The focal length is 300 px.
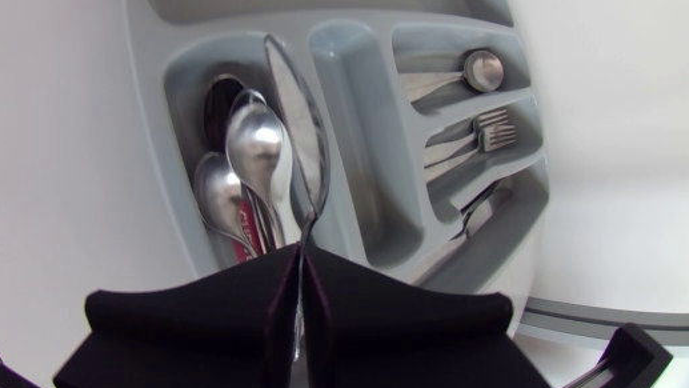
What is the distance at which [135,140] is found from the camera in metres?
0.115

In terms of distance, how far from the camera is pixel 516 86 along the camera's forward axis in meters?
0.274

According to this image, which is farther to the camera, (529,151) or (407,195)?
(529,151)

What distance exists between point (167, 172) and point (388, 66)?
117 mm

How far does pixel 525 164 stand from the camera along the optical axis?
262mm

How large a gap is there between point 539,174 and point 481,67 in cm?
13.7

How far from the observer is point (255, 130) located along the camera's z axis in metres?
0.128

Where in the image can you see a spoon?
(300, 146)

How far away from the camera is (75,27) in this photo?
8.7 cm

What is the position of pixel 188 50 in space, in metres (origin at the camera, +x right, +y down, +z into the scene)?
(-0.060, -0.056, 0.098)

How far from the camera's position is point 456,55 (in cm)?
26.0

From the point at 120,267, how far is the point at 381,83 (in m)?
0.161

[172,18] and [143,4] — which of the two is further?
[172,18]

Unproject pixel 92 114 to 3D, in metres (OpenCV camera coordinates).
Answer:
(-0.115, -0.035, 0.101)

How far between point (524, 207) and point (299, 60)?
28.8 cm

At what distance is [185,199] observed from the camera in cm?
10.3

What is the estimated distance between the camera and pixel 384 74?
14.8 cm

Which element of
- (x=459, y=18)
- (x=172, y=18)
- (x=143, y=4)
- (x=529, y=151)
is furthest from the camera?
(x=529, y=151)
